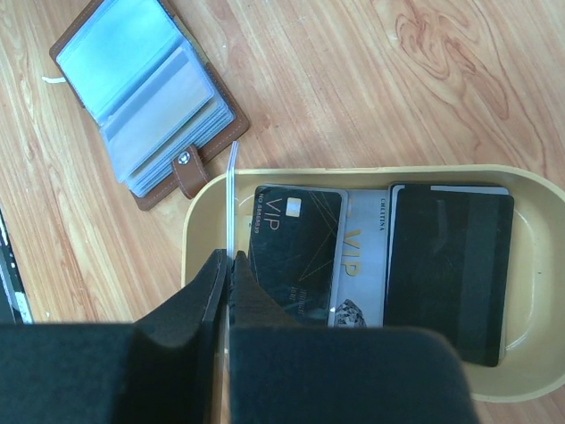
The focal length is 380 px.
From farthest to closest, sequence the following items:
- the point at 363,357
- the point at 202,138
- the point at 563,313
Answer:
the point at 202,138
the point at 563,313
the point at 363,357

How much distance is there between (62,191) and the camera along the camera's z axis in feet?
1.005

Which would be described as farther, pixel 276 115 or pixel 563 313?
pixel 276 115

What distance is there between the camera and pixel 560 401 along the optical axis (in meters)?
0.202

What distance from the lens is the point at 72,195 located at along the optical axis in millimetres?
303

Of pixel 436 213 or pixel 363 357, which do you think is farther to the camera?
pixel 436 213

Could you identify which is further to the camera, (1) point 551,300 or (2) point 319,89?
(2) point 319,89

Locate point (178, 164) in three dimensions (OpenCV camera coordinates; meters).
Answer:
(-0.071, -0.032, 0.256)

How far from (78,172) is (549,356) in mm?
324

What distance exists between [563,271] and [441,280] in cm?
5.0

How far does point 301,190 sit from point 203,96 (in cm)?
8.6

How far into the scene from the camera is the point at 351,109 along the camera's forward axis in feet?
0.772

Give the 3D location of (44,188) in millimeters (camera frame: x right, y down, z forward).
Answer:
(-207, -20, 313)

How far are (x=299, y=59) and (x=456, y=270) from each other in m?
0.155

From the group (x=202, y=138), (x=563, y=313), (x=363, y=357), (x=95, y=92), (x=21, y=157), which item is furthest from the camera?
(x=21, y=157)

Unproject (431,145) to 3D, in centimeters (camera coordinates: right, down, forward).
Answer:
(8.2, -3.7, 22.2)

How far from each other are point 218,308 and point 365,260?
0.147 m

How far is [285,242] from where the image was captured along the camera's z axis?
0.233 metres

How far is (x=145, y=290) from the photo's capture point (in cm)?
27.9

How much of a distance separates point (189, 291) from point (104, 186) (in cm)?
23.0

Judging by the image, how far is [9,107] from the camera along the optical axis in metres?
0.330

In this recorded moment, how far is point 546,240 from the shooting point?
196 mm

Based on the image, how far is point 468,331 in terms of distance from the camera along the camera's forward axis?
20.3 cm
